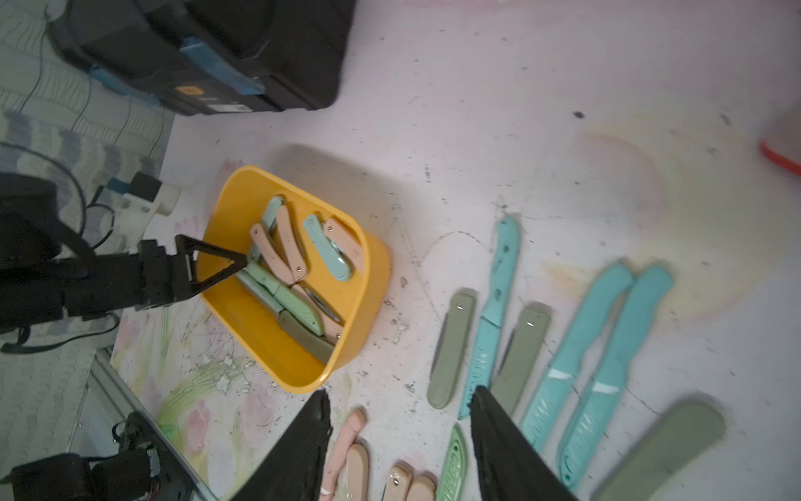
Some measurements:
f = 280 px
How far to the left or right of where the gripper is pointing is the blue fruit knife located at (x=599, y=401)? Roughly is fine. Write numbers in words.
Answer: one hundred forty-five millimetres right
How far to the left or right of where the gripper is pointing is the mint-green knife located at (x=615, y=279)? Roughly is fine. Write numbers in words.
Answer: one hundred fifty-nine millimetres right
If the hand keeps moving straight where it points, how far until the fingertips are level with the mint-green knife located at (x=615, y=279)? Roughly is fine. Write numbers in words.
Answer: one hundred twelve millimetres
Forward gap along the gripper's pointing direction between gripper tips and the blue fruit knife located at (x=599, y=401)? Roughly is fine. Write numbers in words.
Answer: seventy-three millimetres
